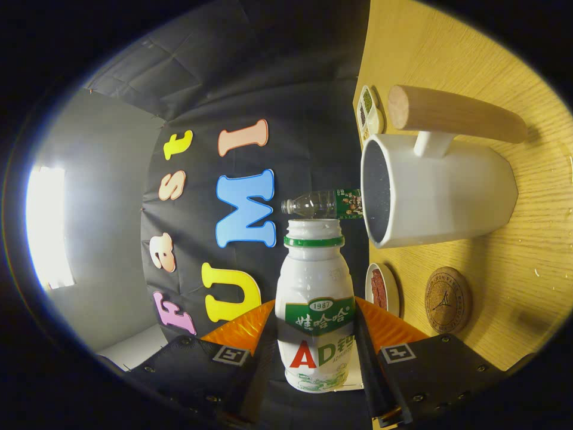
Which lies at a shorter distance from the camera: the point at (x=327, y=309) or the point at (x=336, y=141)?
the point at (x=327, y=309)

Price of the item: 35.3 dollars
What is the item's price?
The item's price is 35.3 dollars.

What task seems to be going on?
The gripper seems to be holding or grasping a white bottle near a table with a mug.

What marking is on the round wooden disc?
A dark design within a ring

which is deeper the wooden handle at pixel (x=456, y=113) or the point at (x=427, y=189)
the point at (x=427, y=189)

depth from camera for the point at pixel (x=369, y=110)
38.1 cm

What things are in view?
Bottles, a mug, a coaster, small dishes, colorful letters, gripper

